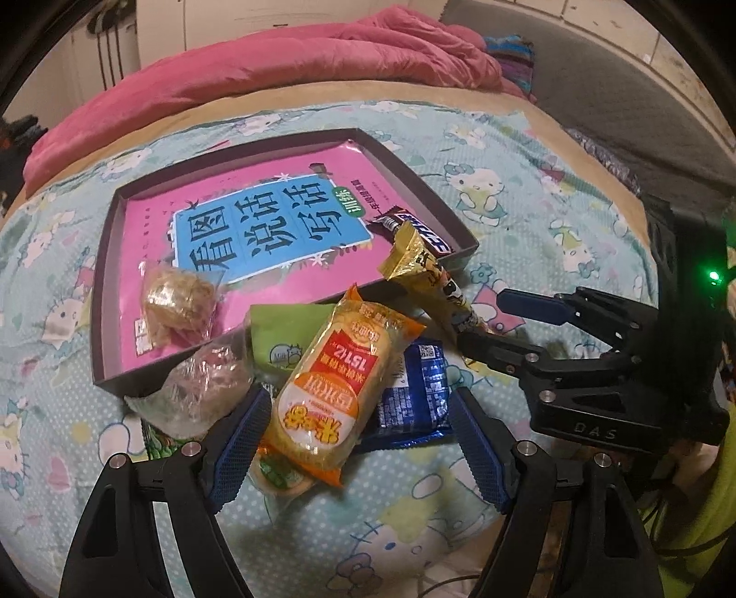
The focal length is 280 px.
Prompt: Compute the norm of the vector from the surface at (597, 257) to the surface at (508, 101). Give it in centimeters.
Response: 96.0cm

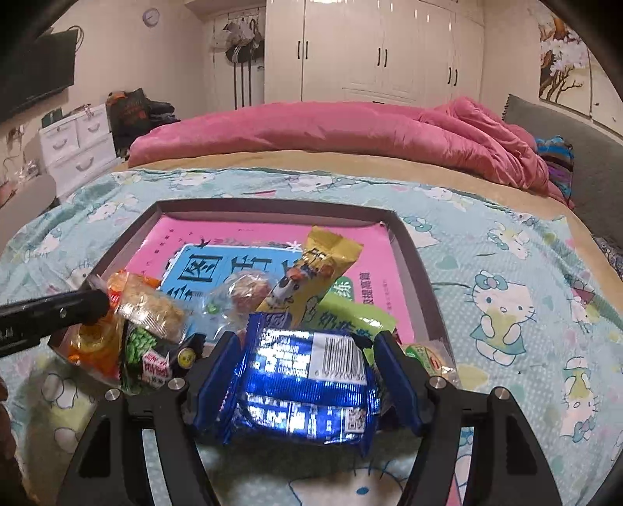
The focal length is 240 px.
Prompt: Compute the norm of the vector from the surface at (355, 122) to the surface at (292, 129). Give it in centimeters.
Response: 16.8cm

